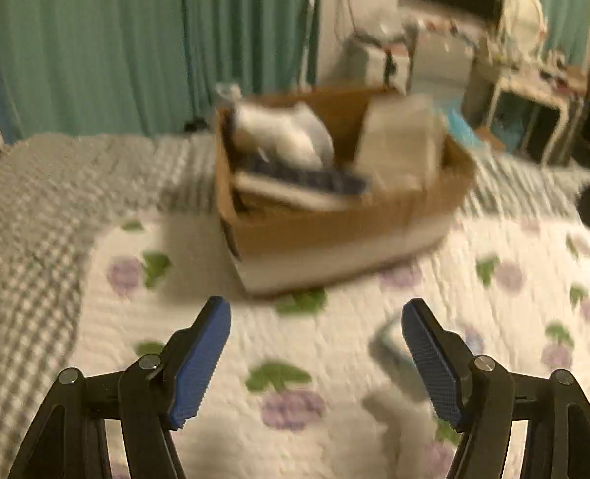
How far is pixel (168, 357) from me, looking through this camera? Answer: 8.1 cm
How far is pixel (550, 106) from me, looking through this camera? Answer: 152.2 cm
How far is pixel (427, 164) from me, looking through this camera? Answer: 22.9 cm
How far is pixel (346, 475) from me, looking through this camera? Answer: 17.2 cm
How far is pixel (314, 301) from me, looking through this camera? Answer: 27.3 cm
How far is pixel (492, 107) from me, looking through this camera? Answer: 148.9 cm
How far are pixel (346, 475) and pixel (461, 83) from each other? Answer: 193.7 cm
